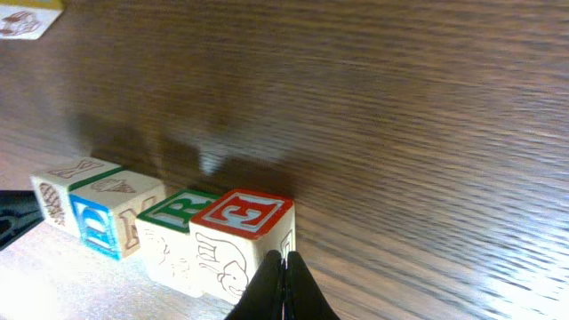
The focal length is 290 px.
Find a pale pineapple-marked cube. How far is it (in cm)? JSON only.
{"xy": [163, 222], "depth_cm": 11.4}
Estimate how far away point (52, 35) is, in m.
0.15
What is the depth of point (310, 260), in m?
0.12
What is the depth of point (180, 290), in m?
0.12
